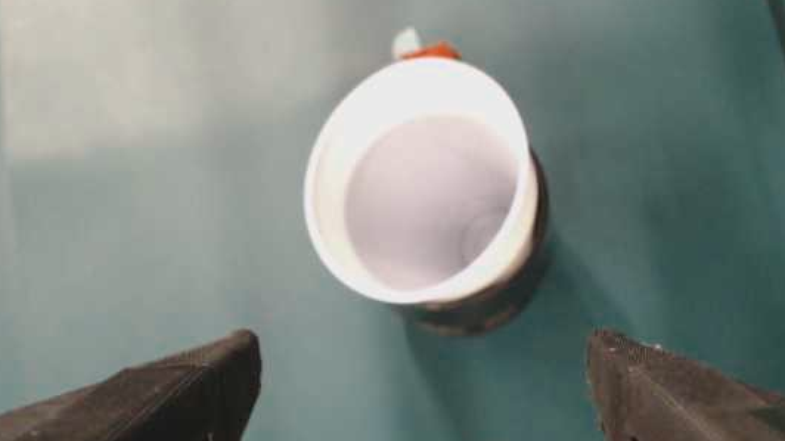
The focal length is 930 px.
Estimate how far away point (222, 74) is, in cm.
40.8
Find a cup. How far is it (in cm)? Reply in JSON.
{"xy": [427, 193], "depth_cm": 34.7}
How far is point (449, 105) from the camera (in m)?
0.311
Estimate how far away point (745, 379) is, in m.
0.350
